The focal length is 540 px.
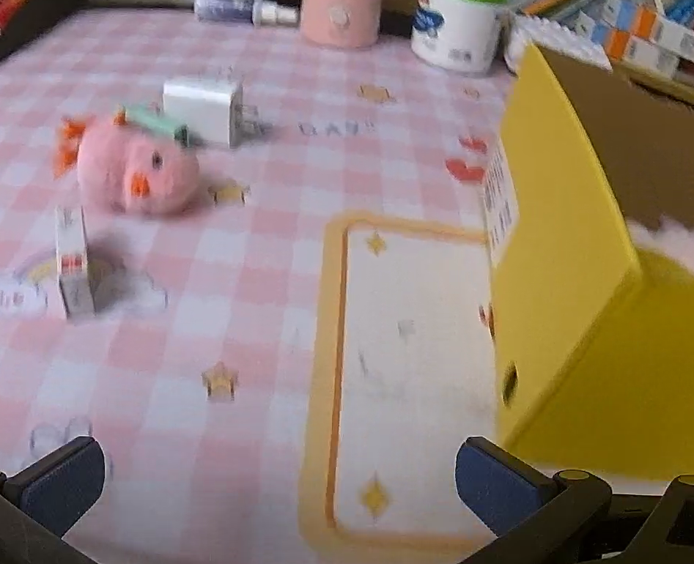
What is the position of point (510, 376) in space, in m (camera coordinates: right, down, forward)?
(0.080, 0.045, 0.255)

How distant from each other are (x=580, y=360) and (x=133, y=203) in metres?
0.25

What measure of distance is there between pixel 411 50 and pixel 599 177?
0.47 m

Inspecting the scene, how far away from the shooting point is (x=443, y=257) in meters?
0.34

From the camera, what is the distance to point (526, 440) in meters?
0.23

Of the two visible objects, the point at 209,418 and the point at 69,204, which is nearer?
the point at 209,418

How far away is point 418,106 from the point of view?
0.49 m

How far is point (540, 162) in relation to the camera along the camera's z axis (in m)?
0.27

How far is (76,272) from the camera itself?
23.9 centimetres

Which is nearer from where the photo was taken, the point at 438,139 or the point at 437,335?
the point at 437,335

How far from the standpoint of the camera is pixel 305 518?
0.679 ft

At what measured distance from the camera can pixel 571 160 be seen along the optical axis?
22.5cm

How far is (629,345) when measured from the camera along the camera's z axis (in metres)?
0.18

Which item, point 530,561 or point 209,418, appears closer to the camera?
point 530,561

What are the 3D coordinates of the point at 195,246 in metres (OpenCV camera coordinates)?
(-0.087, -0.021, 0.309)

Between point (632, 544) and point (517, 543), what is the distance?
0.02m

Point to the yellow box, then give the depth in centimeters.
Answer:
[654, 293], 15.9 centimeters

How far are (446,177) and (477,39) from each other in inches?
9.32
